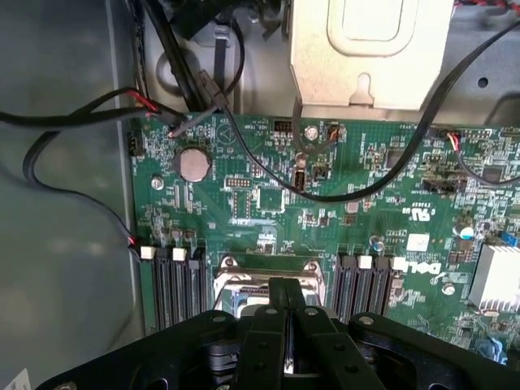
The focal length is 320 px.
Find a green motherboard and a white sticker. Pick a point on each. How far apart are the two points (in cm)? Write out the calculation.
Green motherboard: at (236, 227), depth ≈ 21.3 cm
White sticker: at (418, 241), depth ≈ 20.8 cm
Difference across the image ≈ 12.0 cm
Depth difference = 21.3 - 20.8 = 0.5 cm
Distance = √(difference across the image² + depth difference²) = √(12.0² + 0.5²) = 12.0 cm
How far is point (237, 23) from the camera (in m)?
0.189
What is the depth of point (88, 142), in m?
0.160
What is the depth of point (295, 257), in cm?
21.7
